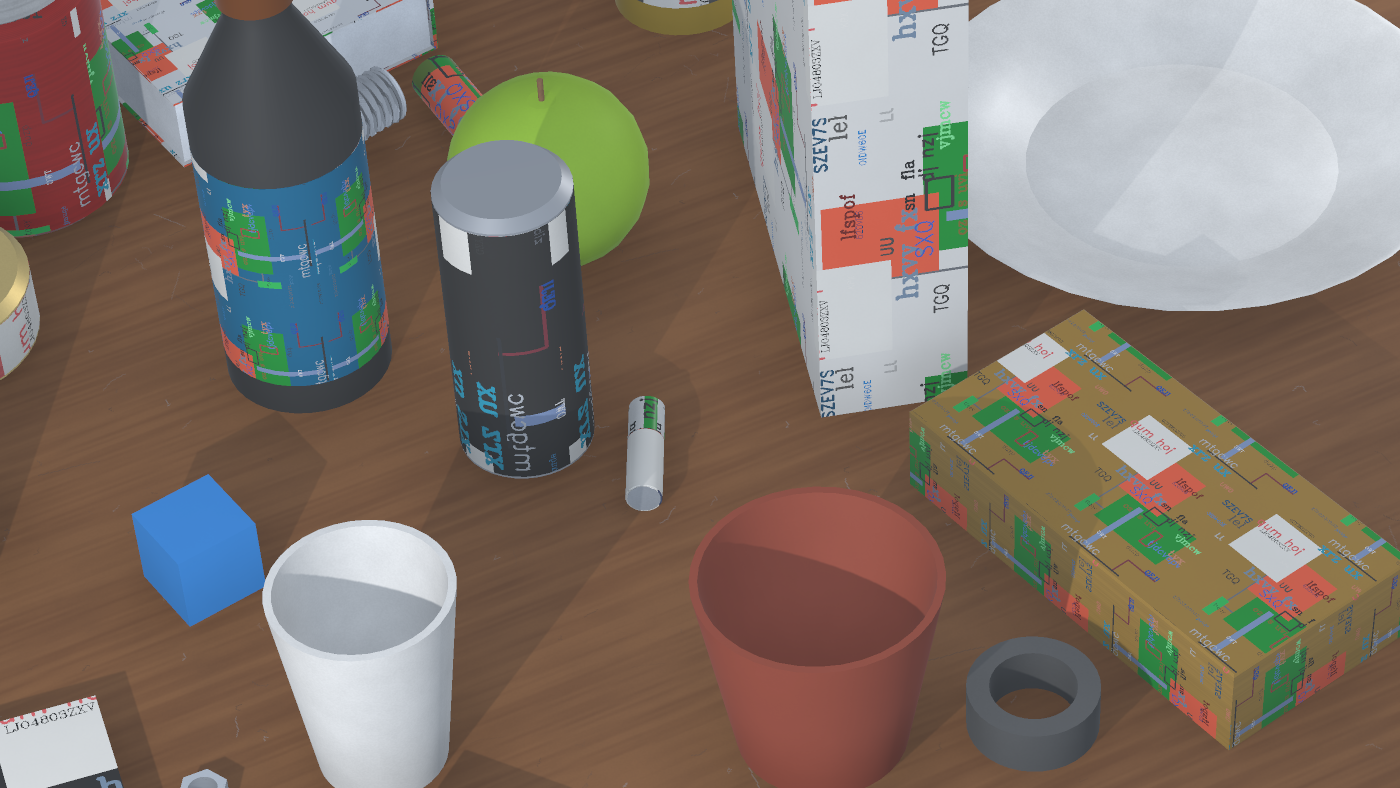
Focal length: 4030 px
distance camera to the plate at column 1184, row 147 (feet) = 5.5
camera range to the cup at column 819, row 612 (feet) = 4.8
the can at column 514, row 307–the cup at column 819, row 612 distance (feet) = 0.5
